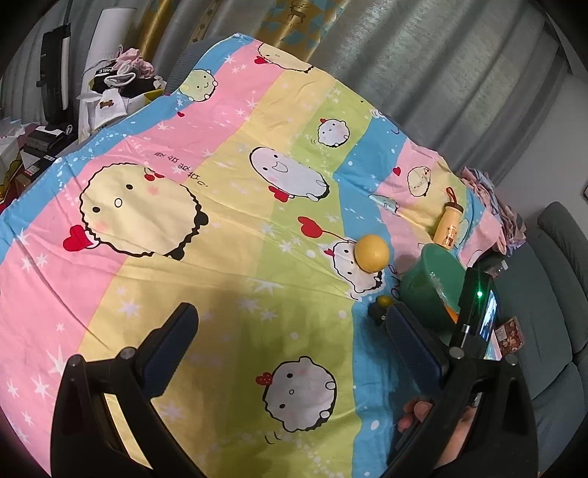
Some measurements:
Prompt: Which one is deeper in the image, the spot at pixel (233, 359) or the spot at pixel (392, 328)?
Response: the spot at pixel (233, 359)

Prompt: Compute the depth difference, the spot at pixel (456, 140) minus the spot at pixel (303, 132). Give it in centimetres. No need to be exact.
Response: 43 centimetres

Prompt: Depth to the spot at pixel (291, 394), please. Give it in centimetres. No need to be exact.
Response: 16 centimetres

Prompt: Depth-wise, the spot at pixel (464, 172) or the spot at pixel (353, 334): which comes first?
Response: the spot at pixel (353, 334)

Prompt: Determine the distance from the spot at pixel (392, 328) to the spot at pixel (233, 359). Give it in centimetres. No need to be exact.
Response: 13 centimetres

Prompt: If I drew a straight line from the spot at pixel (456, 140) to the spot at pixel (464, 172), how long would it be (centimetres)? No need to be exact.
Response: 34 centimetres

